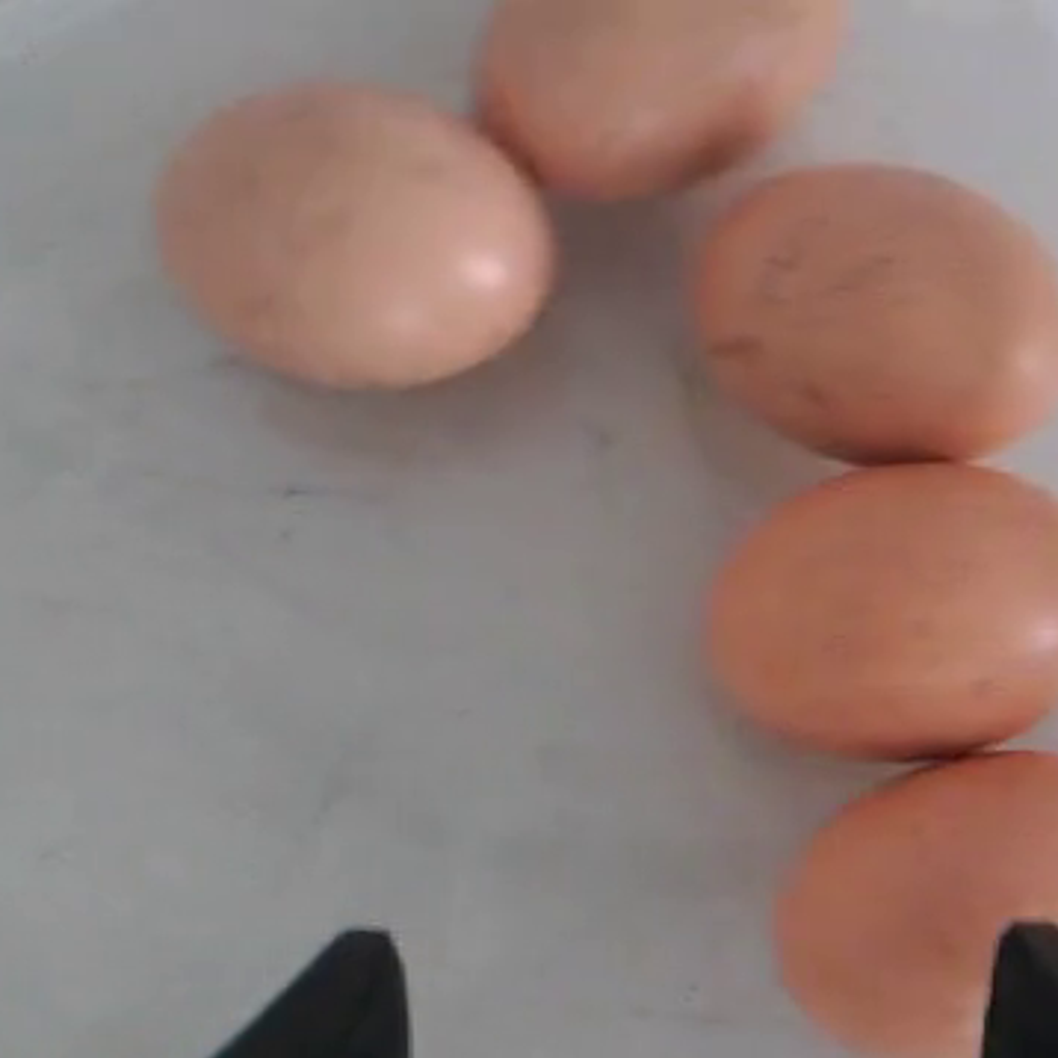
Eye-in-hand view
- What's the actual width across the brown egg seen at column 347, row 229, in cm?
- Best guess: 5.5 cm.
